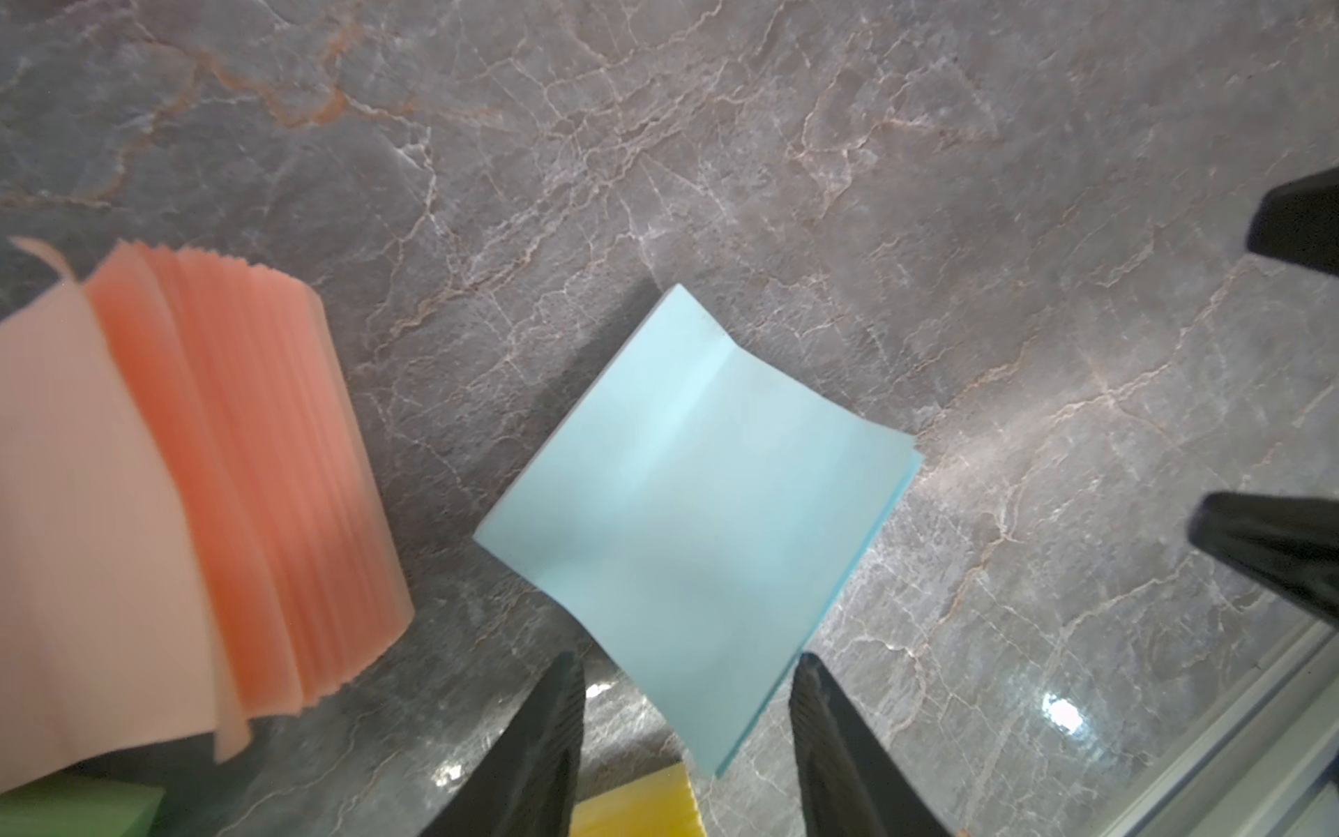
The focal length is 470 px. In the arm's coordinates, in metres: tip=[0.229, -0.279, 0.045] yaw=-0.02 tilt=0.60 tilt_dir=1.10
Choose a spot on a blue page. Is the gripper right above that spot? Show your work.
Blue page: at (694, 510)
Where the gripper would land: (643, 619)
Offset right in the image ≈ 0.010 m
Offset up in the image ≈ 0.029 m
Image right, in the arm's axes = (cos(yaw), sin(yaw)) = (cos(-0.02), sin(-0.02)) = (1.000, -0.020)
Image up, in the arm's axes = (-sin(yaw), cos(yaw)) = (0.020, 1.000)
Move = offset right · image right + offset up · image up = 0.010 · (1.000, -0.020) + 0.029 · (0.020, 1.000) = (0.011, 0.029) m
Goal = tip + move = (0.229, -0.279) + (0.011, 0.029) = (0.240, -0.250) m
Length of the move = √(0.011² + 0.029²) = 0.031 m
Lined up (within 0.02 m)? 0.031 ≥ 0.02, so no
